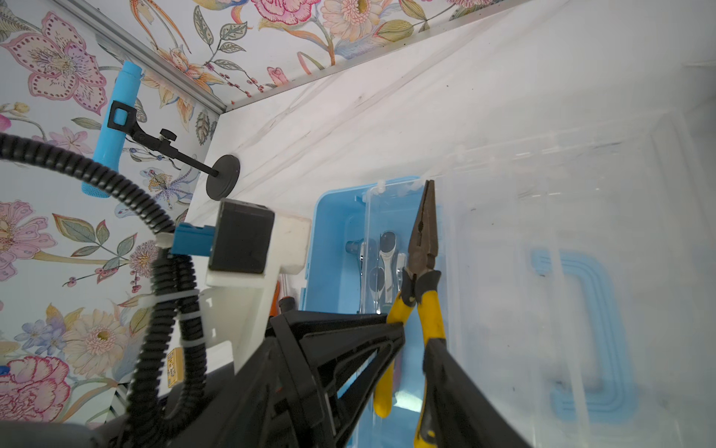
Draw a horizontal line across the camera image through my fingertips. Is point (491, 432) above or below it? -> Below.
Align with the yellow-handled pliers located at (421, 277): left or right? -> Right.
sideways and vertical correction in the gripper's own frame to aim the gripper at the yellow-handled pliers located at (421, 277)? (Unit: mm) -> Right 53 mm / down 29 mm.
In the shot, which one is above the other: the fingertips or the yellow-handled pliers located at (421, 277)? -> The yellow-handled pliers located at (421, 277).
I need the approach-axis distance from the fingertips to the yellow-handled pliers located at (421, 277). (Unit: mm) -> 75 mm.
